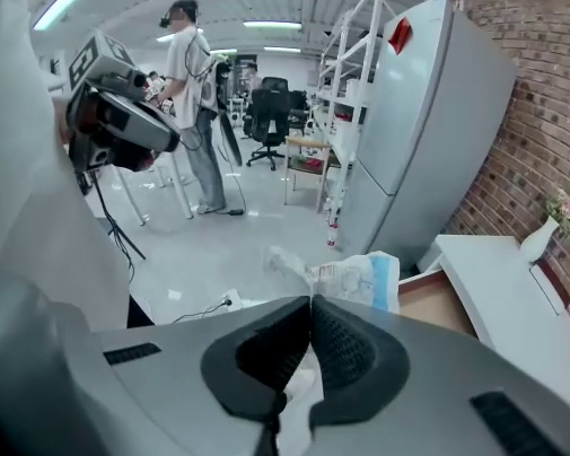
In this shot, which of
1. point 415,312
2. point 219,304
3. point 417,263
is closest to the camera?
point 415,312

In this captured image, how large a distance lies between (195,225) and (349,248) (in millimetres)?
1425

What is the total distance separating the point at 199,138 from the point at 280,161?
1749 millimetres

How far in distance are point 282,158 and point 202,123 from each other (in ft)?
6.25

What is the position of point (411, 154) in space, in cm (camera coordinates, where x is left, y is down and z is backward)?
(-55.5, -32.0, -58.3)

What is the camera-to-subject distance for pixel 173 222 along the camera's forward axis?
1.60 metres

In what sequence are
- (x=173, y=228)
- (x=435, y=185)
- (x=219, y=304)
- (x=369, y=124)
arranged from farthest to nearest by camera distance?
1. (x=173, y=228)
2. (x=219, y=304)
3. (x=369, y=124)
4. (x=435, y=185)

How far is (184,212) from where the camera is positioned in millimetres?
1586

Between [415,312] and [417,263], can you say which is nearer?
[415,312]

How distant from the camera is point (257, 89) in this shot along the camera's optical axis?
174.0cm

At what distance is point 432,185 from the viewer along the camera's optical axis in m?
0.69

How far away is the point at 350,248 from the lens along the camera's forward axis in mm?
1272

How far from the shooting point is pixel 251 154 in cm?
287.6

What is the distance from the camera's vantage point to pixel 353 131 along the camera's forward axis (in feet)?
3.51

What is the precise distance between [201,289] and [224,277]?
0.600 feet

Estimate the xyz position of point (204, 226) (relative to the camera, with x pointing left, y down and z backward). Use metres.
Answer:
(0.773, -0.006, -1.604)

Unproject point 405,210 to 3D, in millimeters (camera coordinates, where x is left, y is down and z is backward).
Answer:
(-678, -86, -813)

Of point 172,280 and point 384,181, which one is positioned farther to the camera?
point 172,280

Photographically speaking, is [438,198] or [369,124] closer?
[438,198]

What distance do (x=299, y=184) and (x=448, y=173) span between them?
177.4 cm

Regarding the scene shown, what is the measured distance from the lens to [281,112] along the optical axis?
2.01 m

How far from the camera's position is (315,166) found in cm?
166.0

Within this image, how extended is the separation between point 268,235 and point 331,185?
0.96 meters
